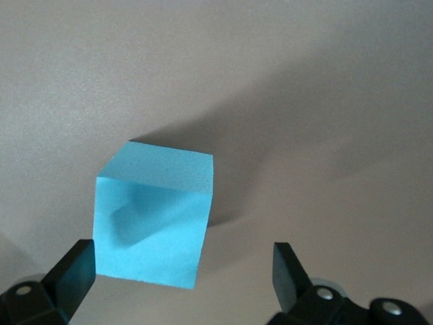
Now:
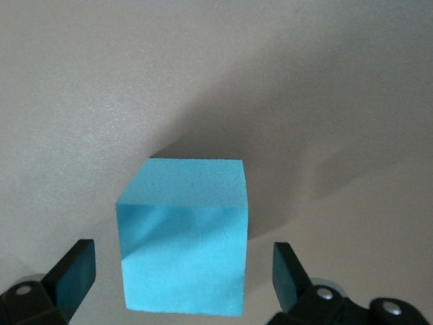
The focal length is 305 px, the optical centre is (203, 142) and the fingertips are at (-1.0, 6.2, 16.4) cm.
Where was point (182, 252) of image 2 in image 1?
[149, 226]
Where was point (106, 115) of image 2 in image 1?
[94, 95]
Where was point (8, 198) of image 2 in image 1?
out of view
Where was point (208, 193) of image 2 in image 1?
[180, 178]
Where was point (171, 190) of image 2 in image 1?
[147, 172]
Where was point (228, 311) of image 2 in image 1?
[181, 283]
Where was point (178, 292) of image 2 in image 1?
[140, 262]
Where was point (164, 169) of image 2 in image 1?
[142, 152]
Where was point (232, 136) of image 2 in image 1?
[207, 132]
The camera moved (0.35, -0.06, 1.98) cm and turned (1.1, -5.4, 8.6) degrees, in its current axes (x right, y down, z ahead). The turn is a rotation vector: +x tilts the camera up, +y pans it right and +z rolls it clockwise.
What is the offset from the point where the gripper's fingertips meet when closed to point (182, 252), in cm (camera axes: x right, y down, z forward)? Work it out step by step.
Match in image 1: (149, 226)
Lens distortion: small
Corrected for the turn = (149, 226) rotated by (-1.1, 5.4, -8.6) degrees = (191, 236)
Disparity in y = 236 - 252 = -16 px
Pixels from centre = 236 - 142 = 94 px
Depth = (focal length × move down - pixels from centre × move ahead) / disparity = (305 × (-0.06) - 94 × 1.98) / (-16) = (-18.3 - 186.12) / (-16) = -204.42 / (-16) = 12.8 cm
Right of the camera = (x - centre x) × depth / focal length = (182 - 203) × 12.8 / 305 = -0.9 cm
Down from the camera = (y - centre y) × depth / focal length = (252 - 142) × 12.8 / 305 = 4.6 cm
From the fingertips = (right, down, depth) - fingertips = (-0.9, 4.6, 12.8) - (-1.0, 6.2, 16.4) = (0.1, -1.6, -3.6) cm
Between the fingers? no
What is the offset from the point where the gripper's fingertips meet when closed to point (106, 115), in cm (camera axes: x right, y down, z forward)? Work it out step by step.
Match in image 1: (94, 95)
Lens distortion: small
Corrected for the turn = (94, 95) rotated by (-1.1, 5.4, -8.6) degrees = (120, 116)
Disparity in x = 120 - 106 = 14 px
Pixels from centre = 120 - 203 = -83 px
Depth = (focal length × move right - pixels from centre × move ahead) / disparity = (305 × 0.35 - (-83) × 1.98) / 14 = (106.75 - (-164.34)) / 14 = 271.09 / 14 = 19.4 cm
Right of the camera = (x - centre x) × depth / focal length = (106 - 203) × 19.4 / 305 = -6.2 cm
Down from the camera = (y - centre y) × depth / focal length = (115 - 142) × 19.4 / 305 = -1.7 cm
From the fingertips = (right, down, depth) - fingertips = (-6.2, -1.7, 19.4) - (-1.0, 6.2, 16.4) = (-5.2, -7.9, 3.0) cm
Between the fingers? no
